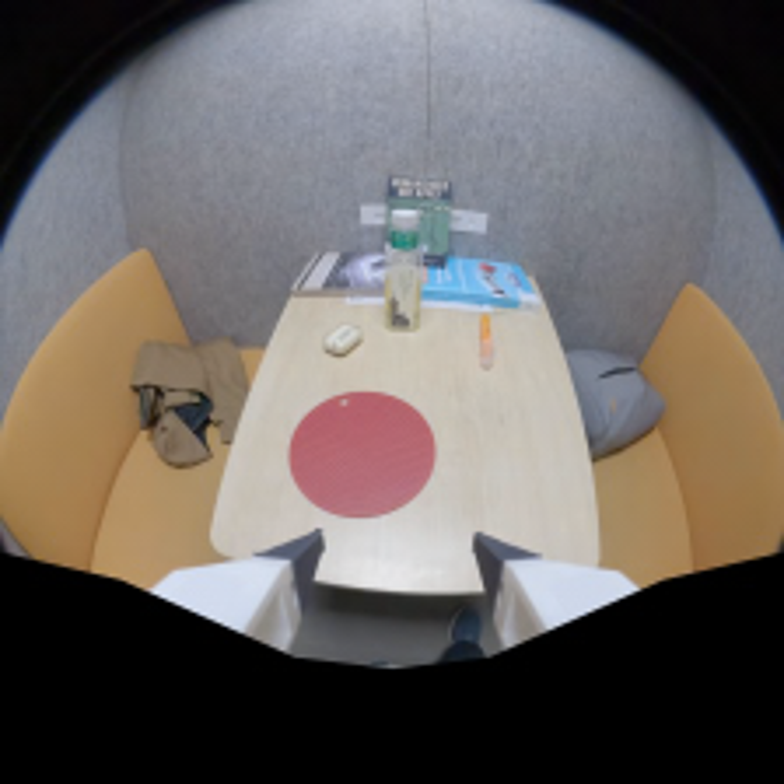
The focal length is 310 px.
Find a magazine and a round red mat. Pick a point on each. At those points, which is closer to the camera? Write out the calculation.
Magazine: at (344, 267), depth ≈ 64.7 cm
Round red mat: at (362, 453), depth ≈ 35.3 cm
Comparison: 35.3 < 64.7
Answer: round red mat
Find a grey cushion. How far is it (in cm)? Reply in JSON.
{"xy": [614, 397], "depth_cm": 58.2}
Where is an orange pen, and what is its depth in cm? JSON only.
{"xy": [488, 341], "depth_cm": 47.0}
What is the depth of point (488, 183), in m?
0.536
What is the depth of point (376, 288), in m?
0.586
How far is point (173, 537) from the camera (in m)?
0.494
